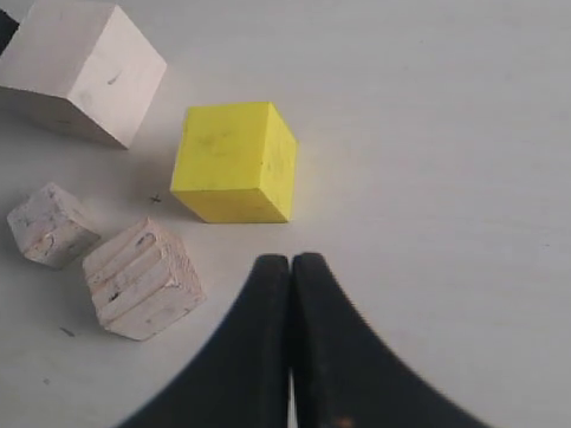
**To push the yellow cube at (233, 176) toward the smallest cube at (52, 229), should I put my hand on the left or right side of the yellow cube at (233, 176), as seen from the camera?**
right

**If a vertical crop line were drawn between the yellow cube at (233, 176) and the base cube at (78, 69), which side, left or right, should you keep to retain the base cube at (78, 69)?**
left

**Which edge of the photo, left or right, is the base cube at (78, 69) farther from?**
right

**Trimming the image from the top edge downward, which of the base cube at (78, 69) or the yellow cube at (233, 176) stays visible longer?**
the yellow cube

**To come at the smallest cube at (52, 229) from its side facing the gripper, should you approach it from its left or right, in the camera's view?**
right

